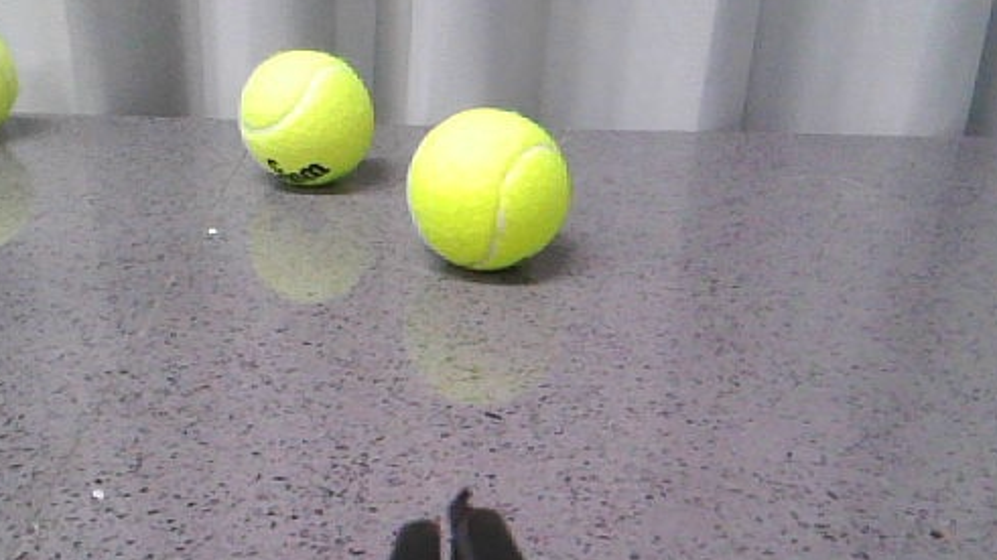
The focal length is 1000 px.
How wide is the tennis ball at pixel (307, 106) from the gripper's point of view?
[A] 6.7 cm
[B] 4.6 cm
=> [A] 6.7 cm
